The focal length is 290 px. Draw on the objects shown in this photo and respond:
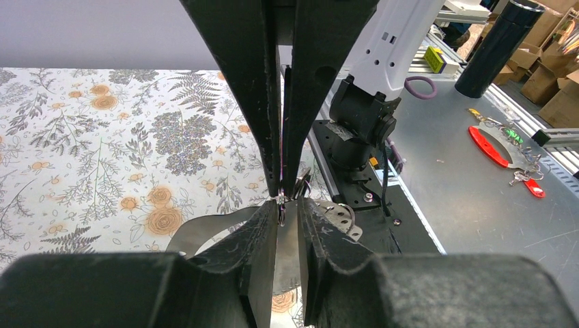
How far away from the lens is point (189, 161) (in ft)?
1.48

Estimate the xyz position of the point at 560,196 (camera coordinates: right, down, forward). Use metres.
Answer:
(0.489, 0.053, 0.527)

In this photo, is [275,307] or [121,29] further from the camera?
[121,29]

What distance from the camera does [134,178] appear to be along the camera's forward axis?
41.3cm

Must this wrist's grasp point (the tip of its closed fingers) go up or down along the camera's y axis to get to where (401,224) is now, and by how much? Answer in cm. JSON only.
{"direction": "down", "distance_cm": 6.5}

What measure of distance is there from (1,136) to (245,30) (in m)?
0.54

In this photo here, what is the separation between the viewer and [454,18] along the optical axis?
1131 mm

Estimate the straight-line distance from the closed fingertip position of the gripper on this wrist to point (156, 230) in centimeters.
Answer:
28.0

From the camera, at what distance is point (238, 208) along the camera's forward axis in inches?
16.01

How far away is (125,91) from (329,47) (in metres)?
0.56

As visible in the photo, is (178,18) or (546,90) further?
(546,90)

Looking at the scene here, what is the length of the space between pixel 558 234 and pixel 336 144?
1.252ft

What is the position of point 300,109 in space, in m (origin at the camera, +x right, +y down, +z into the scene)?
(0.003, -0.022, 0.112)

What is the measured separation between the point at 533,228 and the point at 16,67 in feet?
3.09

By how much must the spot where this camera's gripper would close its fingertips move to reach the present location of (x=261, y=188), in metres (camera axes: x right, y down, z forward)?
(-0.042, 0.013, 0.287)

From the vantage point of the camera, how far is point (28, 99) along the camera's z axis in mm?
488

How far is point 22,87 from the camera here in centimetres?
50.5

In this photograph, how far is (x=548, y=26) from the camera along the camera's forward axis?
2.76m

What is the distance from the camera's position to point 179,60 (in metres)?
0.63

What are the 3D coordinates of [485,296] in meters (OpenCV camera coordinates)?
(0.020, 0.013, 0.030)

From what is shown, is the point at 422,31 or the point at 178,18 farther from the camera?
the point at 178,18

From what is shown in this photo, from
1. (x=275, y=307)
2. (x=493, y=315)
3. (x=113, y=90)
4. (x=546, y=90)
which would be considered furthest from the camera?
(x=546, y=90)

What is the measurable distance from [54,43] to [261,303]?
0.69 m

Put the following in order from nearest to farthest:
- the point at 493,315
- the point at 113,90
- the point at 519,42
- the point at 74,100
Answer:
the point at 493,315 < the point at 74,100 < the point at 113,90 < the point at 519,42

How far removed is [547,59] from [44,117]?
352.1 cm

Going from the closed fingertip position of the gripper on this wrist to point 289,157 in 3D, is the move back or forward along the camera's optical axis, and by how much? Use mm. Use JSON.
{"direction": "back", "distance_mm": 18}

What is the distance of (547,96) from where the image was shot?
261.4cm
